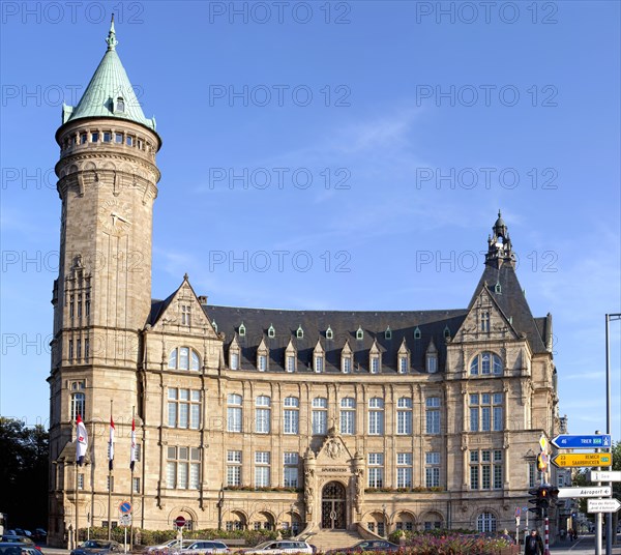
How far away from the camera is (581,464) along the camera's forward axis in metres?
40.6

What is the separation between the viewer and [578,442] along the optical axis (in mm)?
40656

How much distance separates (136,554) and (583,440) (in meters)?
37.0

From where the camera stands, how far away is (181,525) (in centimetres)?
6444

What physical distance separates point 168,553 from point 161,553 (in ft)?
1.68

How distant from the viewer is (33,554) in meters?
45.9

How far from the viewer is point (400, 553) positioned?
47.7m

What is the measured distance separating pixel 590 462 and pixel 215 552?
84.8 feet

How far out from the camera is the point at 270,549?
6744 centimetres

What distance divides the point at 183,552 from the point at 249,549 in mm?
7137

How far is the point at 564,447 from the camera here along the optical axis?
4112 cm

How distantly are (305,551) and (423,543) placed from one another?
16.7m

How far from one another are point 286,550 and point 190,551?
7966 mm

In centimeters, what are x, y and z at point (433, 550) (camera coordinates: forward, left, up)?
(4728, -554, -1232)

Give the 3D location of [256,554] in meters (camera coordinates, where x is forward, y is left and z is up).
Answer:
(62.50, 3.25, -16.54)

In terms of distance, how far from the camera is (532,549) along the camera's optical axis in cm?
4559

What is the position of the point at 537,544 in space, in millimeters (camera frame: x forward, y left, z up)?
(46375, -10069, -11812)

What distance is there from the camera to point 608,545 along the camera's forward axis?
42156 millimetres
